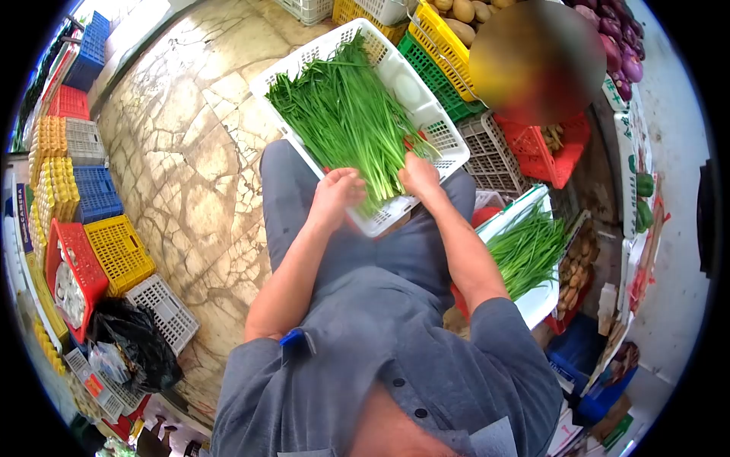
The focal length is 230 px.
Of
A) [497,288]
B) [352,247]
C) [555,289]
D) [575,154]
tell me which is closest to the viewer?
[497,288]

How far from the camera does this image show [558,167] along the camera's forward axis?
64.6 cm

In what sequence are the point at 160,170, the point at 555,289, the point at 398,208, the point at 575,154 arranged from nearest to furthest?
1. the point at 398,208
2. the point at 575,154
3. the point at 555,289
4. the point at 160,170

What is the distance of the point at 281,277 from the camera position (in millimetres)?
380

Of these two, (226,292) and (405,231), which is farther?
(226,292)

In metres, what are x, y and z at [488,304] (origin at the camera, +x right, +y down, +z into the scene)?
(0.213, 0.140, 0.326)

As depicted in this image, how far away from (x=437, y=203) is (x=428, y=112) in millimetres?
280

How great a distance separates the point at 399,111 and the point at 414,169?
0.881 feet

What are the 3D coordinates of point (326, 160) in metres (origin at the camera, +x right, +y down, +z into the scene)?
(-0.088, -0.156, 0.593)

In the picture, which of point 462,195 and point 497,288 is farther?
point 462,195

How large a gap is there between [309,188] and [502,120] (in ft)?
2.492

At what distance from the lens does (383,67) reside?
1.833 feet

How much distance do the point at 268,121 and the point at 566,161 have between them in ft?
4.305

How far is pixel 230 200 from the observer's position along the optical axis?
37.04 inches

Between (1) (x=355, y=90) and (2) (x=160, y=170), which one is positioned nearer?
(1) (x=355, y=90)

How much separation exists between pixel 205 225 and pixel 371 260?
0.902m

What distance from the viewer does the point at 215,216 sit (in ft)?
3.110

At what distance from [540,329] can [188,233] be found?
105.10 inches

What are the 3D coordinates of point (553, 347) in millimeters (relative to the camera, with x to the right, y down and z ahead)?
(1879, 1233, 1397)

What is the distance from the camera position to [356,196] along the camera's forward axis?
1.627 feet

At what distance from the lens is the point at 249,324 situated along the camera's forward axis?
13.99 inches

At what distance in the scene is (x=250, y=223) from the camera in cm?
97.9

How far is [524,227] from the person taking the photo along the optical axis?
0.665 meters
